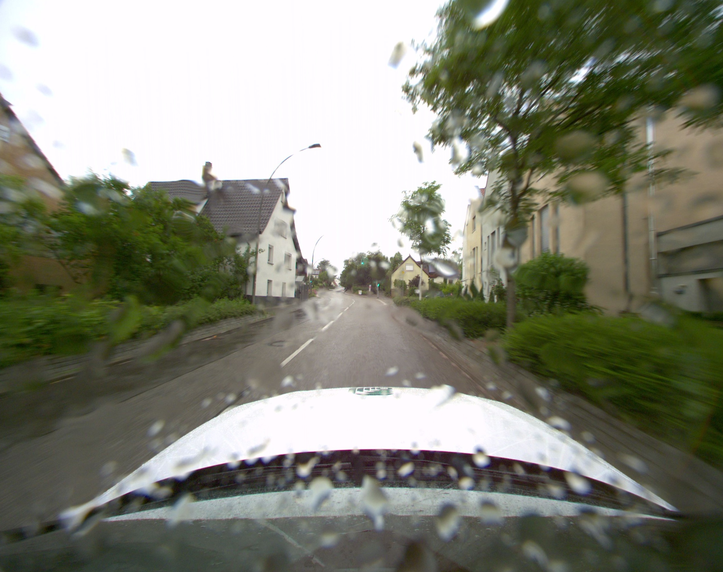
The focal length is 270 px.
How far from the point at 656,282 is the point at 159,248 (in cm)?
1816

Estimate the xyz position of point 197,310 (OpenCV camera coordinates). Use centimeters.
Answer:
(-553, 83, 882)

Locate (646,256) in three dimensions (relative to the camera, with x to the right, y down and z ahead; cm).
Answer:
(932, -92, 898)

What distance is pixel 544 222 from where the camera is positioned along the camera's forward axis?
40.8ft

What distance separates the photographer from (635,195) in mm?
9126

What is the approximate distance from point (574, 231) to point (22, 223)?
20.1 m

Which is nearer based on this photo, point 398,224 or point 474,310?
point 474,310

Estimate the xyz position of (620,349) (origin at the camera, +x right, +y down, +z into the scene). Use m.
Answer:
(2.30, 0.58, 2.45)

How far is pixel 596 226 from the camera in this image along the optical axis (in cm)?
924

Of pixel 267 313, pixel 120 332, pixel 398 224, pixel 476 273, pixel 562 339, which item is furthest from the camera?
pixel 476 273

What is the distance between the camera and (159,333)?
23.2ft

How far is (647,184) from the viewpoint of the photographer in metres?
4.89

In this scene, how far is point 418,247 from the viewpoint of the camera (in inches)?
640

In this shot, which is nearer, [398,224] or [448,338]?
[448,338]

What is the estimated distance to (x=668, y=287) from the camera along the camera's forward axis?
328 inches

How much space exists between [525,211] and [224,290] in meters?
14.3

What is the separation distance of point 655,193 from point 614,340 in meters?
10.4

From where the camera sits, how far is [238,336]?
1093 centimetres

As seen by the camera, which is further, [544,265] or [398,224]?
[398,224]

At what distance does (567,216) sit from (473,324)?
7.29 m

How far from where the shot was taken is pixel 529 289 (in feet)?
31.7

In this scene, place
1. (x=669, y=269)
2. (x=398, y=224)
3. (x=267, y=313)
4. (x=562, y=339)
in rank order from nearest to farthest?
(x=562, y=339) → (x=669, y=269) → (x=267, y=313) → (x=398, y=224)

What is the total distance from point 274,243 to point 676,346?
19348 mm
